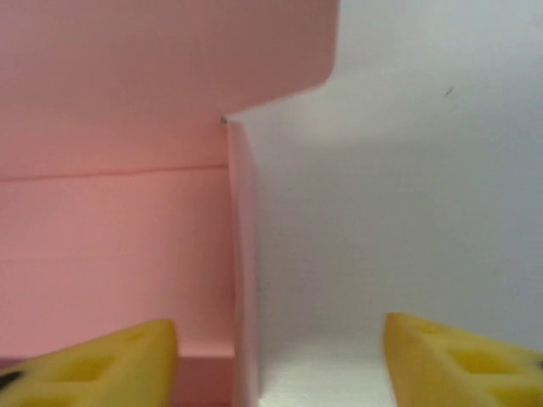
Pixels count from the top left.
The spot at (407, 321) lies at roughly 84 mm from the camera.
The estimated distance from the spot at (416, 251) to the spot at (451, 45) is 95 mm.
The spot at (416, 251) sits 135 mm from the camera.
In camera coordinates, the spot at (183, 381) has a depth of 130 mm.
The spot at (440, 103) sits 145 mm from the camera.
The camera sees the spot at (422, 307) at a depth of 131 mm.
